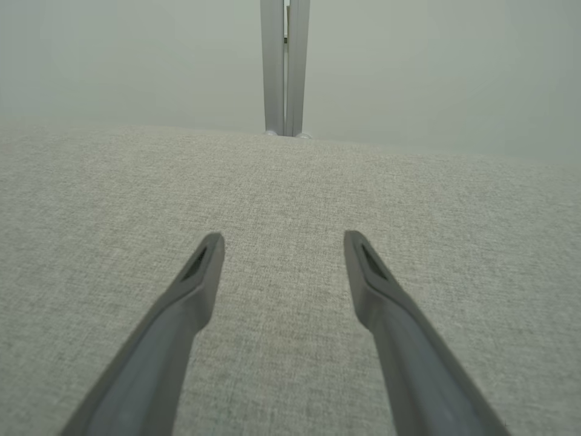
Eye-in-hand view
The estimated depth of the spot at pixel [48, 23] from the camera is 528 mm.
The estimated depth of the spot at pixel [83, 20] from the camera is 516 mm.
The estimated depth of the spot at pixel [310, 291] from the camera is 141 mm.
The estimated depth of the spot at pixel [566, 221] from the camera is 194 mm.
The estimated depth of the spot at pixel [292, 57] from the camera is 505 mm.
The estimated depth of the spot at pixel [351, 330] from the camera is 127 mm.
